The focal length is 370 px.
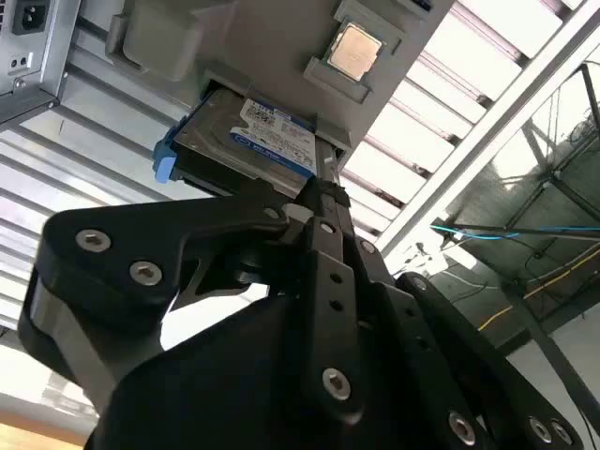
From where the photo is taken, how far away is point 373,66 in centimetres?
29.4

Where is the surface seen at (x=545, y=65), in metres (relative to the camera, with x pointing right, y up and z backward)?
(0.204, 0.131, -0.304)

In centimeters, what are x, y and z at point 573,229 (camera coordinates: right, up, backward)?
(99.3, -2.1, -132.8)

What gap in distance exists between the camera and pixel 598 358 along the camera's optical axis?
134.2 cm

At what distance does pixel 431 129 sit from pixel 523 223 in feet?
4.02

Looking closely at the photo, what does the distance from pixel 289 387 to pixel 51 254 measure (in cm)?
4.9

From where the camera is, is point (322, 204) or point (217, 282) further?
point (322, 204)

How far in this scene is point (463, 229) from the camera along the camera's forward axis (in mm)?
1322

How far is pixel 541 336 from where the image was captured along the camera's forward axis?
1195 mm

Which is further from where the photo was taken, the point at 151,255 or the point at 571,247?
the point at 571,247

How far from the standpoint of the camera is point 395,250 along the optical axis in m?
0.41

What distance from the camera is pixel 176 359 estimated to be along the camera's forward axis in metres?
0.06

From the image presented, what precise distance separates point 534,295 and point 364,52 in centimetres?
156.5

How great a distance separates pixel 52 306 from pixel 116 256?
0.02 m

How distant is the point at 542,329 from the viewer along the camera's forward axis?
1.22 m

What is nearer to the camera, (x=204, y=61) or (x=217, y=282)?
(x=217, y=282)

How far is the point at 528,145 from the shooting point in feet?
3.94

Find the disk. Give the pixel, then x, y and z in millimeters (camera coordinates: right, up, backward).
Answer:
[254, 144], at (-26, 47, -223)
